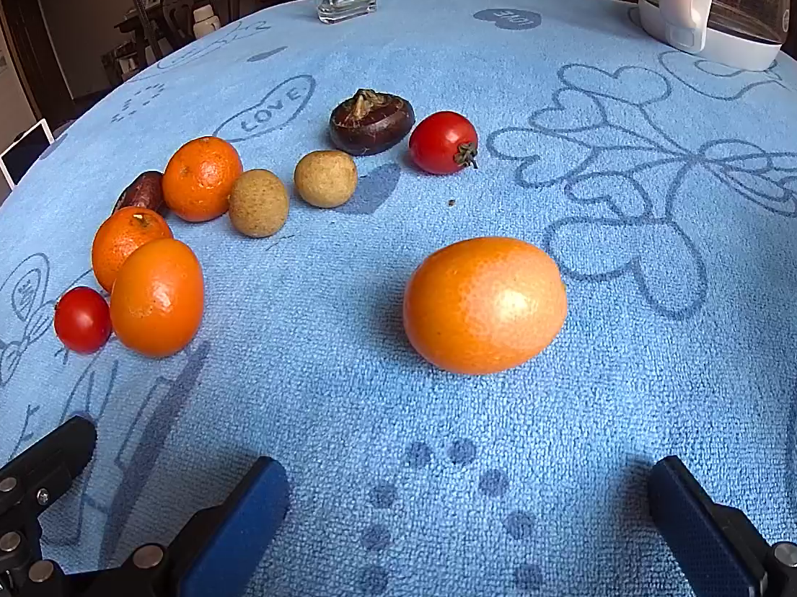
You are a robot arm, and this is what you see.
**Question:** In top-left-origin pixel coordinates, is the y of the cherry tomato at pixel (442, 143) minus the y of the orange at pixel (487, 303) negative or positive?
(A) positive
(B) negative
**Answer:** (B)

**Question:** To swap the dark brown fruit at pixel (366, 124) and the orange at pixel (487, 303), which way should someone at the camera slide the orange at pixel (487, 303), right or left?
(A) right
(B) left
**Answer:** (B)

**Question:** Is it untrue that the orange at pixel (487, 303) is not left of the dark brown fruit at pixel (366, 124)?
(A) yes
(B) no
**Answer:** (B)

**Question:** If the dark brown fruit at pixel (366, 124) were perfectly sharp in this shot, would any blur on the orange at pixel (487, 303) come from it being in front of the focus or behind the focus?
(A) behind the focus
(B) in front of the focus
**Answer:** (B)

